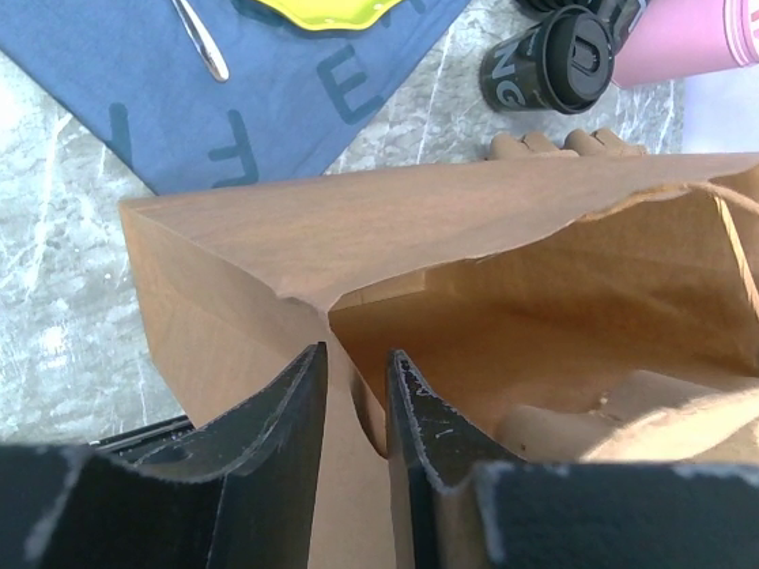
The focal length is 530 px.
In this photo, with respect to the brown paper bag at (352, 236), does the spoon at (195, 25) appear left or right?
Left.
Would a robot that picked up the brown paper bag at (352, 236) and carried it to the spoon at (195, 25) need to move it farther from the camera or closer to the camera?
Farther.
The spoon at (195, 25) won't move. To reach it, does the brown paper bag at (352, 236) go up or down in the image?
Up.
